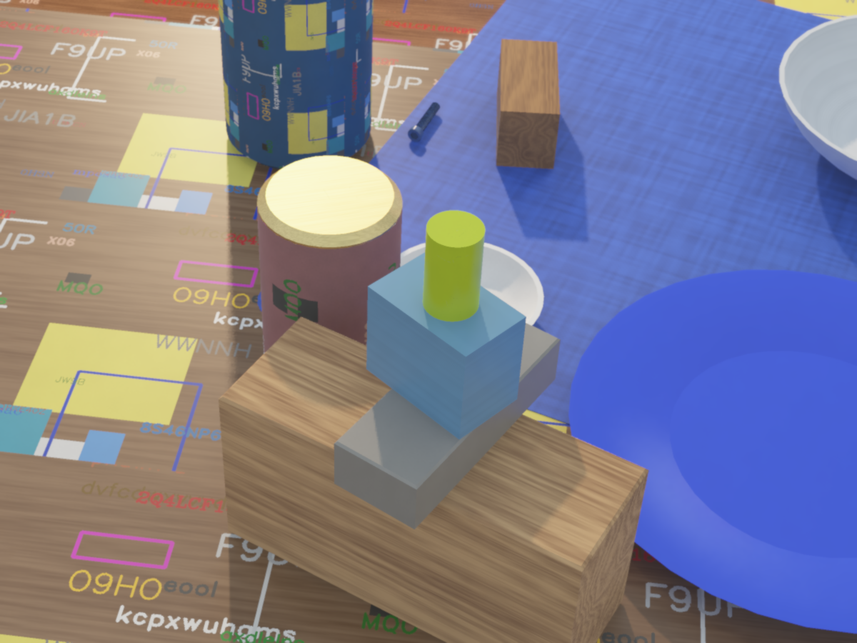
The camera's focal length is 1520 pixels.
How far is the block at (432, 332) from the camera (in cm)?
61.1
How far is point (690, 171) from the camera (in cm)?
91.9
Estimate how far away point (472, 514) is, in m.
0.598
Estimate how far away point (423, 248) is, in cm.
83.1
